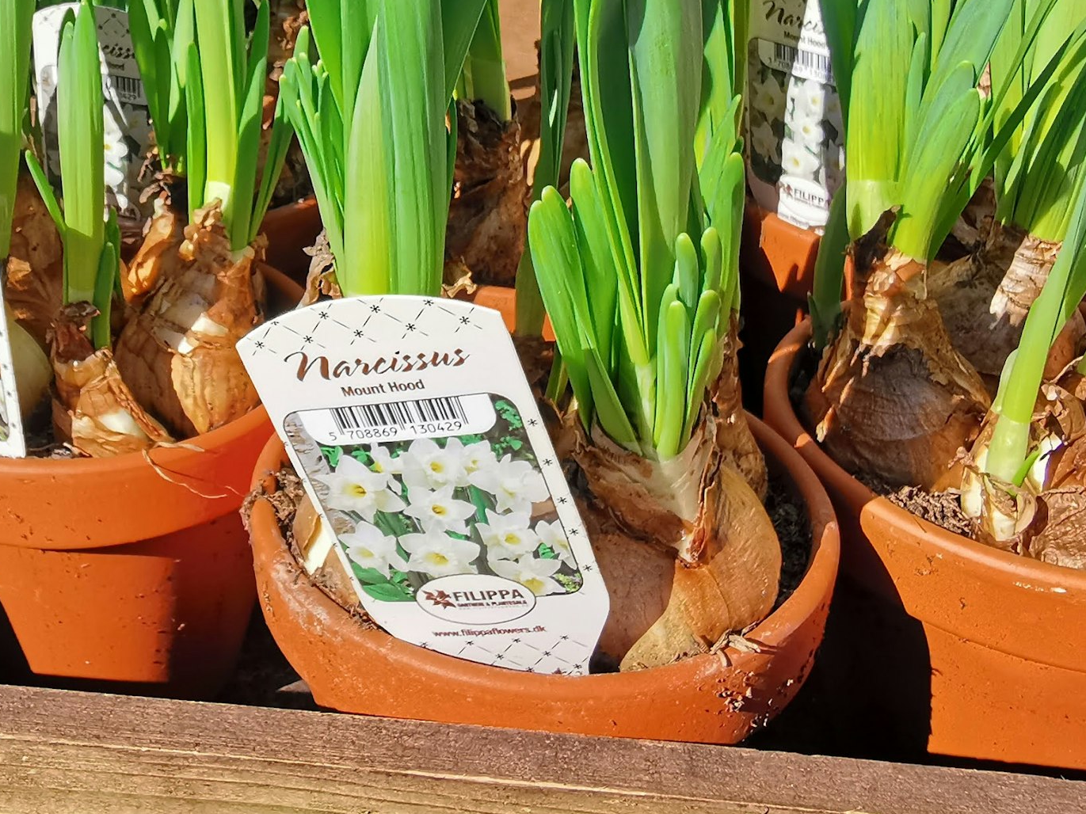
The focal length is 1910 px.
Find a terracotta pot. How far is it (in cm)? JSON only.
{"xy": [1057, 638], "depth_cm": 39.6}
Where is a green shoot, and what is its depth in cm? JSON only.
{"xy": [640, 169], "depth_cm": 38.3}
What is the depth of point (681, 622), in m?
0.385
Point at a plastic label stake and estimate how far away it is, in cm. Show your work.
Pixel: (433, 477)
Endpoints: (314, 303), (567, 671)
Span in pixels = sqrt((567 - 314)^2 + (671 - 303)^2) = 447 px
Actual span ≈ 8.7 cm
Distance = focal length * actual span / span in pixels = 1910 * 8.7 / 447 = 37.2 cm
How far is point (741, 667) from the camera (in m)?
0.377
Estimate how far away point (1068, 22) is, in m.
0.454
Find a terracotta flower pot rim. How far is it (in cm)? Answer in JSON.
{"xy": [1068, 580], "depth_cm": 38.8}
